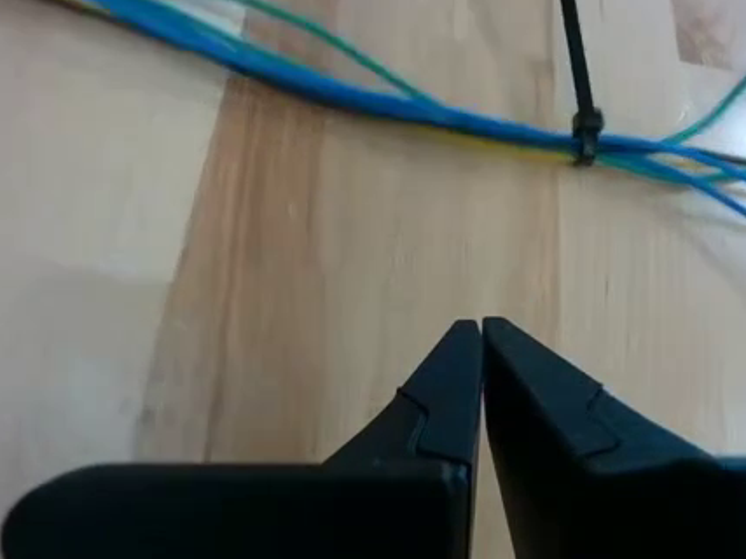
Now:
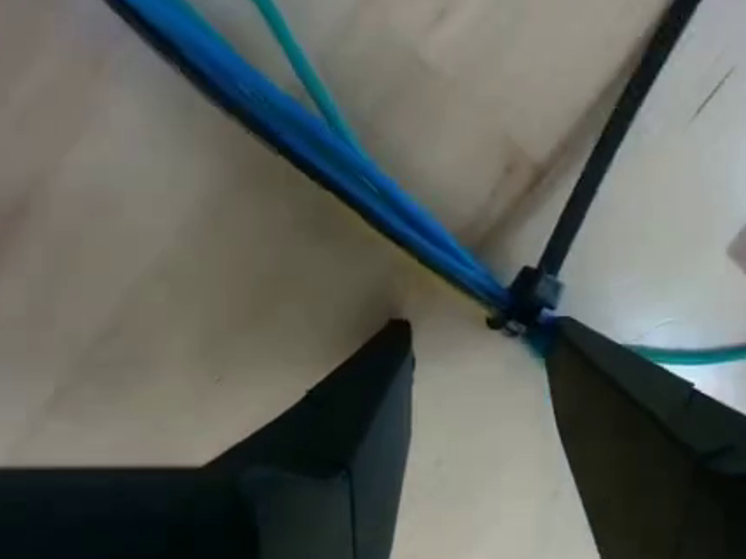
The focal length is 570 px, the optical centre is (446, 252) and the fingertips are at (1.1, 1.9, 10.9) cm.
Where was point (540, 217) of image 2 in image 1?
[561, 87]
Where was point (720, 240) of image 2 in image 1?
[672, 57]
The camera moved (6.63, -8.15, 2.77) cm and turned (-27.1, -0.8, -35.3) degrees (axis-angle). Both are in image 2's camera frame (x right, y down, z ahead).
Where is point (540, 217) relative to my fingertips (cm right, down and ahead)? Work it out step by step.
Match in image 1: (561, 87)
Lens distortion: small
Corrected for the turn = (561, 87) rotated by (27.1, 0.8, 35.3) degrees = (788, -119)
Shift in y = -119 - 217 = -336 px
Pixels from centre = -119 - 252 = -371 px
Depth = (focal length * move down - pixels from centre * move ahead) / shift = (570 * (-8.15) - (-371) * 2.77) / (-336) = (-4645.5 - (-1027.67)) / (-336) = -3617.83 / (-336) = 10.8 cm
Right of the camera = (x - centre x) * depth / focal length = (540 - 446) * 10.8 / 570 = 1.8 cm
Down from the camera = (y - centre y) * depth / focal length = (217 - 252) * 10.8 / 570 = -0.7 cm
Offset = (right, down, depth) - fingertips = (1.8, -0.7, 10.8) - (1.1, 1.9, 10.9) = (0.7, -2.6, -0.1) cm
Would the fingertips close on that exact spot? no
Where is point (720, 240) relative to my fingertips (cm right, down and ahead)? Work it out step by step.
Match in image 1: (672, 57)
Lens distortion: small
Corrected for the turn = (672, 57) rotated by (27.1, 0.8, 35.3) degrees = (922, -67)
Shift in y = -67 - 240 = -307 px
Pixels from centre = -67 - 252 = -319 px
Depth = (focal length * move down - pixels from centre * move ahead) / shift = (570 * (-8.15) - (-319) * 2.77) / (-307) = (-4645.5 - (-883.63)) / (-307) = -3761.87 / (-307) = 12.3 cm
Right of the camera = (x - centre x) * depth / focal length = (720 - 446) * 12.3 / 570 = 5.9 cm
Down from the camera = (y - centre y) * depth / focal length = (240 - 252) * 12.3 / 570 = -0.3 cm
Offset = (right, down, depth) - fingertips = (5.9, -0.3, 12.3) - (1.1, 1.9, 10.9) = (4.8, -2.2, 1.4) cm
Would the fingertips close on that exact spot? no
